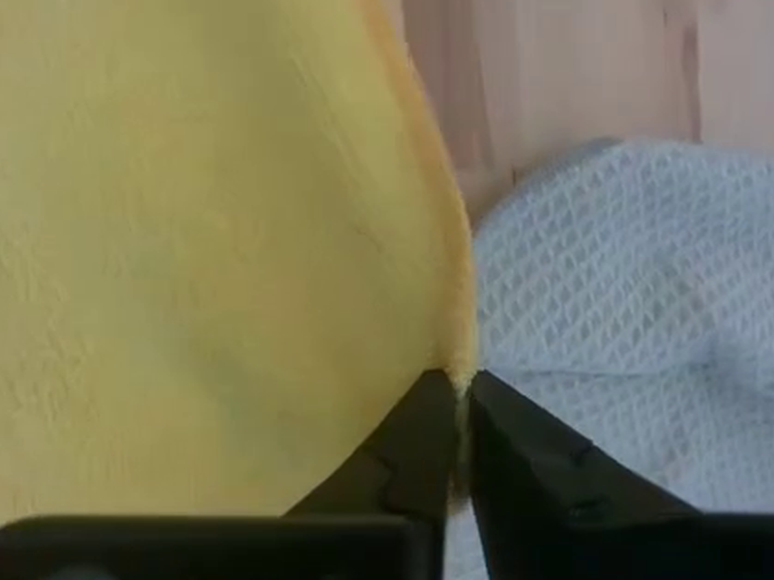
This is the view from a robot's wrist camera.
Does the left half of the photo contain less or more of the soft yellow microfiber towel at [133, 213] than the right half?
more
To remove the part of the light grey towel at [710, 296] from the shot by discarding one half, left or right, which half goes?
right
Within the frame, could more equal-width items be lined up side by side to the right of the soft yellow microfiber towel at [133, 213] than to its left?
yes
